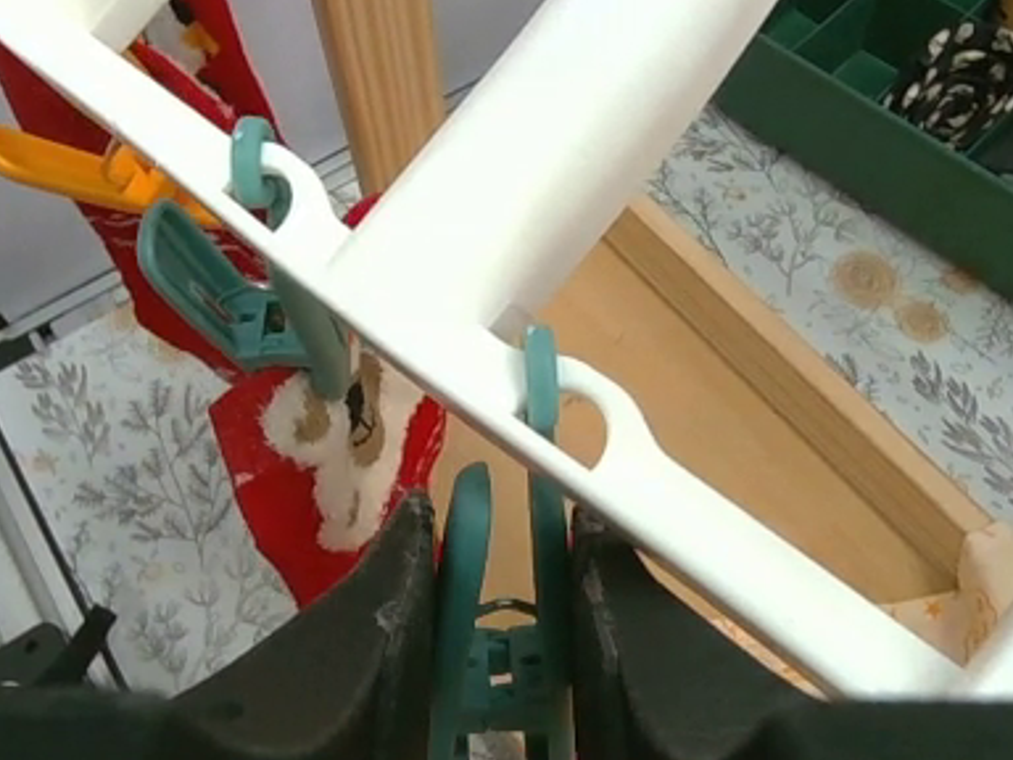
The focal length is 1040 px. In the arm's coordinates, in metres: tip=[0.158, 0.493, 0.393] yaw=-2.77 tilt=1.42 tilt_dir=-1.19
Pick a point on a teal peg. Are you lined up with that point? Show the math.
Teal peg: pixel (497, 674)
Where the gripper would land if lowered straight down: (508, 517)
Gap right in the image ~ 0.000 m
Gap up in the image ~ -0.026 m
Image right, in the arm's axes = (cos(yaw), sin(yaw)) = (cos(-2.77), sin(-2.77)) = (-0.932, -0.363)
Image up, in the arm's axes = (-sin(yaw), cos(yaw)) = (0.363, -0.932)
Move = gap right * image right + gap up * image up = 0.000 * (-0.932, -0.363) + (-0.026) * (0.363, -0.932) = (-0.009, 0.024) m
New position = tip + move = (0.158, 0.493) + (-0.009, 0.024) = (0.149, 0.517) m
Length of the move = sqrt((-0.009)**2 + 0.024**2) = 0.026 m
Lined up (within 0.02 m)? 0.026 >= 0.02, so no
